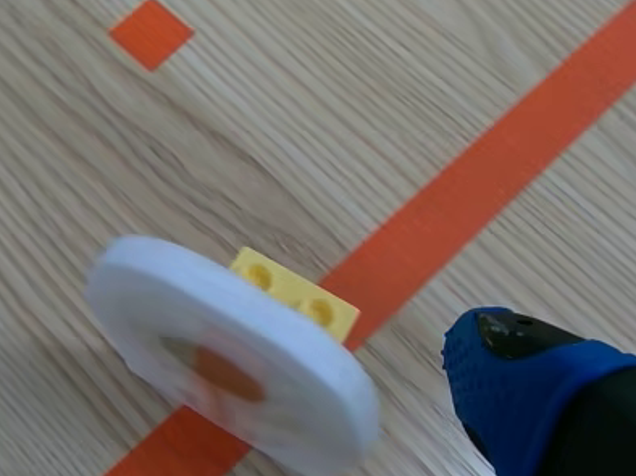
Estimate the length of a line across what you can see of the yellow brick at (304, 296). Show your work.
True size ≈ 3.3 cm
Edges: (238, 252), (351, 328)
Size in the image = √((351 − 238)² + (328 − 252)²) = 136 px
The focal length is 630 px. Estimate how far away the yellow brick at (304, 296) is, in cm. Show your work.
Distance = focal length × true size ÷ size in the image = 630 × 3.3 ÷ 136 = 15.3 cm
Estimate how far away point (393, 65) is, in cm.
18.9
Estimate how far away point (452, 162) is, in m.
0.179
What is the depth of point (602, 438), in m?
0.078
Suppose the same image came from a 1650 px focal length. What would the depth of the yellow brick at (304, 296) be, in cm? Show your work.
Distance = focal length × true size ÷ size in the image = 1650 × 3.3 ÷ 136 = 40.0 cm
